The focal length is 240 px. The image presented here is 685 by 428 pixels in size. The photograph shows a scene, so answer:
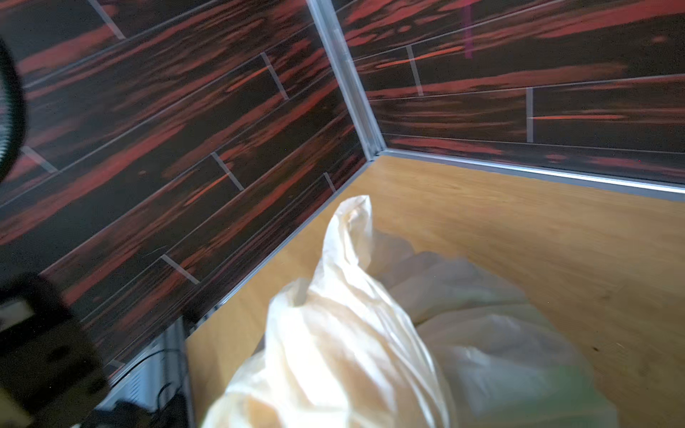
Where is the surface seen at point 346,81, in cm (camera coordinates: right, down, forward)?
(-0.1, -35.9, 70.5)

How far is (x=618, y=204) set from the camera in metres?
0.360

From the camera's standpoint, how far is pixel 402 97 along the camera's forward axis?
0.625 metres

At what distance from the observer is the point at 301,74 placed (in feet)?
2.111

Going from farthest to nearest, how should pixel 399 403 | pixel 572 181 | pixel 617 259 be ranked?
1. pixel 572 181
2. pixel 617 259
3. pixel 399 403

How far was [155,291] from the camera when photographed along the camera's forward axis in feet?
1.892

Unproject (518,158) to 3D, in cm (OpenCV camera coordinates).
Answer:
(36.2, -10.6, 50.4)

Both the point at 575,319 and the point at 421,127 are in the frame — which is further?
the point at 421,127

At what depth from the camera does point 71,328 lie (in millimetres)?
116

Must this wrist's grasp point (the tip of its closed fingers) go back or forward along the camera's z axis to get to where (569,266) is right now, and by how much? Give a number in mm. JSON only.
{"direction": "forward", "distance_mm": 235}

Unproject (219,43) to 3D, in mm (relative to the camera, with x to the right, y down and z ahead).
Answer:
(-281, -344, 524)

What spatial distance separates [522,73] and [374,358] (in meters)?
0.499

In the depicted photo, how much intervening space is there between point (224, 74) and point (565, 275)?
72.0 centimetres

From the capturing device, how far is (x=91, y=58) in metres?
0.424

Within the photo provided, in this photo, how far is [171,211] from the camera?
55.4 cm

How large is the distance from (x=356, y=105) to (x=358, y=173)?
198mm

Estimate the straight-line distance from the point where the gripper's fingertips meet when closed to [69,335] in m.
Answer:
0.138

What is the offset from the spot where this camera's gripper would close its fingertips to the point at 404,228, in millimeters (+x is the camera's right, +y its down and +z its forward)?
(119, -19, 417)

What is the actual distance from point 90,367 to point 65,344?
1.7 cm

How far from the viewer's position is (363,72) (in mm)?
667

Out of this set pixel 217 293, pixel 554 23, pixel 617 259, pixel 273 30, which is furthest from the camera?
pixel 217 293

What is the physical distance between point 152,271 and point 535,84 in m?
0.856

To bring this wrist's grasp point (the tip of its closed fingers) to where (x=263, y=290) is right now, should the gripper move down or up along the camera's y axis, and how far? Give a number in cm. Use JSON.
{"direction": "down", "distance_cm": 12.0}

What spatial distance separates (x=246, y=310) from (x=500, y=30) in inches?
27.27

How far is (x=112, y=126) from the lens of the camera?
46.1cm

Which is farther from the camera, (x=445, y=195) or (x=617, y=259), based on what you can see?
(x=445, y=195)
